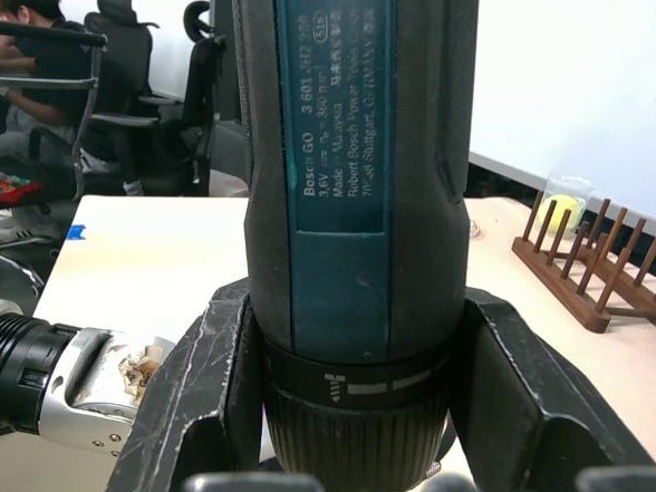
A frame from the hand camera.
A string stretched from the point at (87,312) to the point at (421,267) would measure 41 centimeters.
The real-world distance between the point at (301,260) and the point at (475,319) is approximately 3 centimeters.
The photo places the point at (365,336) at a depth of 7 centimeters.
The camera is separated from the point at (301,260) by 6 centimeters.
